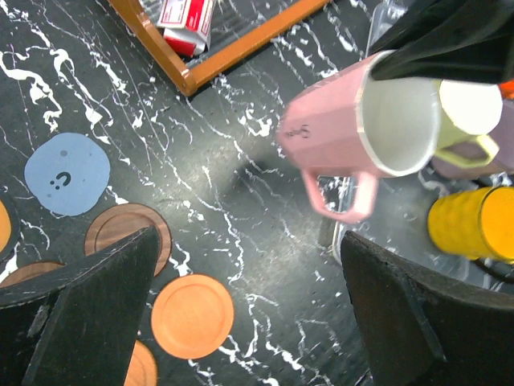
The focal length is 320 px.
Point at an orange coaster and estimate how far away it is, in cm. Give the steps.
Pixel: (193, 309)
Opposite edges: (173, 355), (211, 278)
Size in pixels = √((211 - 173)² + (355 - 278)²) = 86 px
Physical size ≈ 8.8 cm
Depth = focal length × physical size / size in pixels = 320 × 8.8 / 86 = 32.7 cm
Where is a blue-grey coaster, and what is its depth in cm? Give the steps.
Pixel: (68, 169)
Opposite edges: (40, 202), (97, 145)
Size in pixels = √((97 - 40)² + (202 - 145)²) = 81 px
Physical size ≈ 8.4 cm
Depth = focal length × physical size / size in pixels = 320 × 8.4 / 81 = 33.2 cm
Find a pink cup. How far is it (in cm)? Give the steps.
Pixel: (384, 138)
Opposite edges: (301, 171), (437, 100)
Size in pixels = √((437 - 301)² + (171 - 100)²) = 153 px
Physical size ≈ 11.1 cm
Depth = focal length × physical size / size in pixels = 320 × 11.1 / 153 = 23.2 cm
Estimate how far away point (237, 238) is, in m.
0.373
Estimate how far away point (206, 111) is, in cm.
38.3
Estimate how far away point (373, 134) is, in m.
0.255
